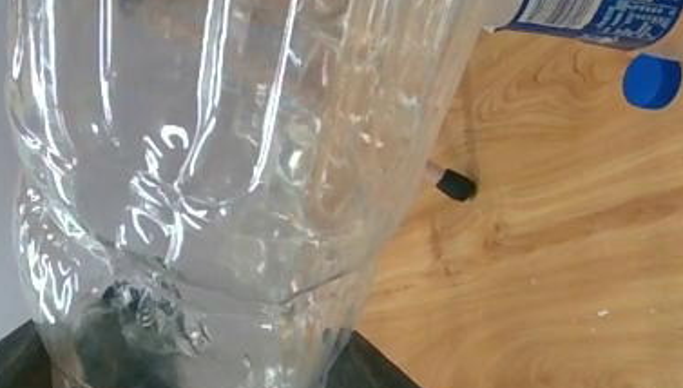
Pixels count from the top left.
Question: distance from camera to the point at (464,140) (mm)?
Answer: The point at (464,140) sits 640 millimetres from the camera.

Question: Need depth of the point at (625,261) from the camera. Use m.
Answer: The distance between the lens and the point at (625,261) is 0.463 metres.

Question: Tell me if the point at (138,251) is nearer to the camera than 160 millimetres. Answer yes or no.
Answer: Yes.

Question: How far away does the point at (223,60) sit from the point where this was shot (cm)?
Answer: The distance from the camera to the point at (223,60) is 10.2 centimetres.

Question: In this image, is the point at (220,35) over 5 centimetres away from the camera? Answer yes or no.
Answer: Yes.

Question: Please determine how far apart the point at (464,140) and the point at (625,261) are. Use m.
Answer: distance from the point at (464,140) to the point at (625,261) is roughly 0.205 metres

